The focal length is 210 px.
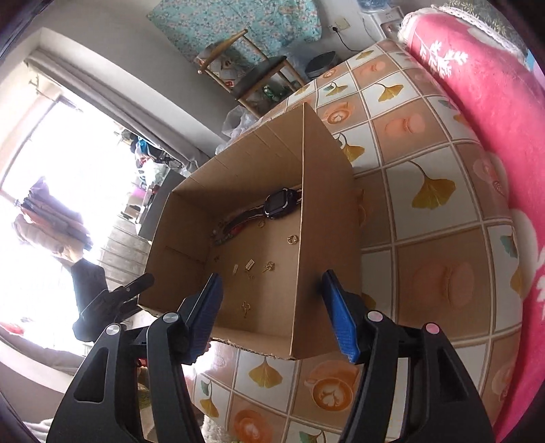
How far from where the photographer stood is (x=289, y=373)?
0.184 meters

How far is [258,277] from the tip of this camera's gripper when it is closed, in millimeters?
150

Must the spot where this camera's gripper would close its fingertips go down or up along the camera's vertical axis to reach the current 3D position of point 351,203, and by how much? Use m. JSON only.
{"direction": "up", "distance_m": 0.058}

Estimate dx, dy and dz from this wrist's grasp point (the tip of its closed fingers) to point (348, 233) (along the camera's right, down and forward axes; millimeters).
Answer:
(68, -29, 47)

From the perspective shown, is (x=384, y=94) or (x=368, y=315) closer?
(x=368, y=315)

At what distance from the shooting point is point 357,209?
21.4 centimetres

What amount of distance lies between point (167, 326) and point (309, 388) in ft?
0.577

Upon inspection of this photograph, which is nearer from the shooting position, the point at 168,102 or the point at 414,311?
the point at 414,311

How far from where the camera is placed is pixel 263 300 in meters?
0.252

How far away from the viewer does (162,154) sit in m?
1.595

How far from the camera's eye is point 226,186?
0.318 metres

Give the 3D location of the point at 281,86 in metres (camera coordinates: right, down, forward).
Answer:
(0.092, -1.182, 1.503)

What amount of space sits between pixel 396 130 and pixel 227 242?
0.313m

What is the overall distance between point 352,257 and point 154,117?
1.771 meters

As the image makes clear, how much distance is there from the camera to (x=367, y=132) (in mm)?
249

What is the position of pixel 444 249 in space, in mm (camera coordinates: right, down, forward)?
(150, 21, 133)

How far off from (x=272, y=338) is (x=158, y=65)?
6.096ft

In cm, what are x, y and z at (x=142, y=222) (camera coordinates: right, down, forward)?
(-91.0, -2.3, 128.7)

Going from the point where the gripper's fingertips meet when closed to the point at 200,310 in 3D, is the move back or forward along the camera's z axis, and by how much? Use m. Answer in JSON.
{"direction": "back", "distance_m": 0.045}

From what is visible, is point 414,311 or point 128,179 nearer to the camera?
point 414,311

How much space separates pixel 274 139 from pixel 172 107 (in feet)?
4.860

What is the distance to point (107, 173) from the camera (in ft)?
6.201

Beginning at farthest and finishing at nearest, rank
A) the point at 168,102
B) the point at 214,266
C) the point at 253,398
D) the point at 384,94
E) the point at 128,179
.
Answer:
1. the point at 128,179
2. the point at 168,102
3. the point at 214,266
4. the point at 384,94
5. the point at 253,398

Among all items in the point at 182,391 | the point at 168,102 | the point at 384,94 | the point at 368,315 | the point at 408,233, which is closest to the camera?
the point at 182,391

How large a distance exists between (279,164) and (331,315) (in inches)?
8.19

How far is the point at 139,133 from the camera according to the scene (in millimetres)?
1305

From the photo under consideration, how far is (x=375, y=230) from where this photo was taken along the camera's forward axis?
0.637 ft
